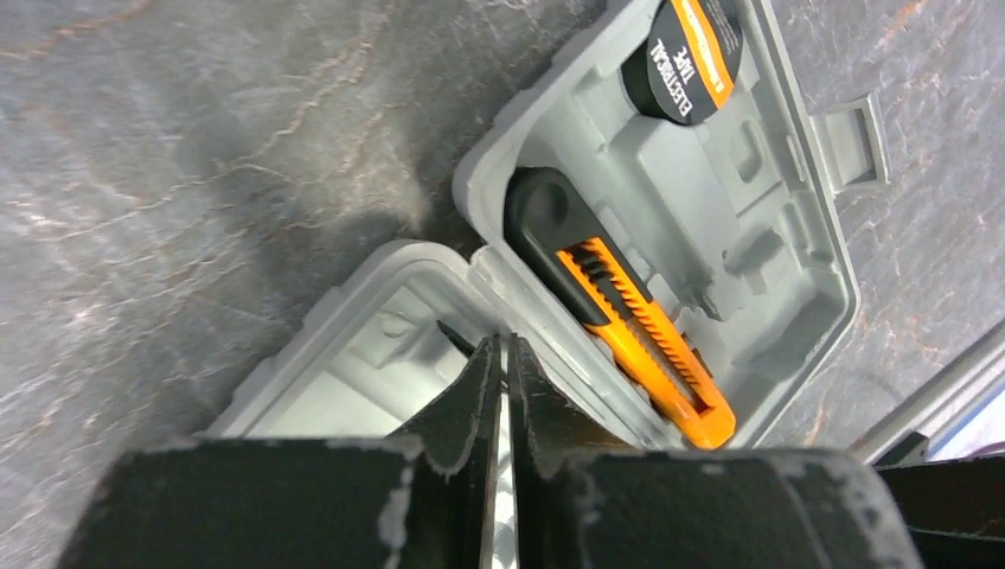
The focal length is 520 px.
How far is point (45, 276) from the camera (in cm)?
11.4
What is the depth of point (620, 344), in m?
0.18
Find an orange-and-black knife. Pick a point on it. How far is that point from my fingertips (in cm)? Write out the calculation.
Where the fingertips would meet: pixel (503, 350), depth ≈ 14.9 cm
Orange-and-black knife: pixel (556, 234), depth ≈ 15.2 cm
Ahead = object depth - fingertip depth = 15.2 - 14.9 = 0.3 cm
Right of the fingertips ≈ 1.5 cm
Down from the fingertips ≈ -3.4 cm
Distance = √(ahead² + right² + down²) = √(0.3² + 1.5² + (-3.4)²) = 3.7 cm
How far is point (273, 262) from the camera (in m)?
0.14
